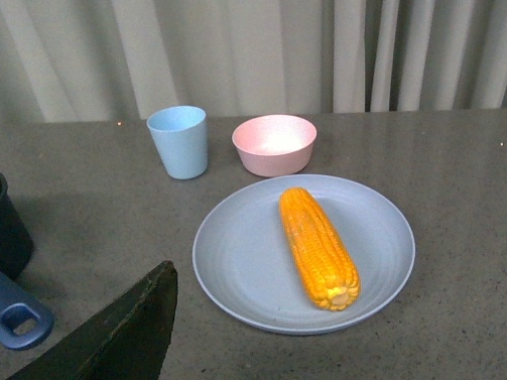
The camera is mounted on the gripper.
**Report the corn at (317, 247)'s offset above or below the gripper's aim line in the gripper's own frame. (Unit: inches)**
Down: 6.6 inches.

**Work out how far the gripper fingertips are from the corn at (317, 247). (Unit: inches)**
10.7 inches.

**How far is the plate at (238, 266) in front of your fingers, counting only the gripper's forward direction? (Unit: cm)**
23.4 centimetres.

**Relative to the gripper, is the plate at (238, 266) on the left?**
Yep.

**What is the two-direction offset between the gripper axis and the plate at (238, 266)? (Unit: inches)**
Left: 3.2 inches; down: 8.3 inches.

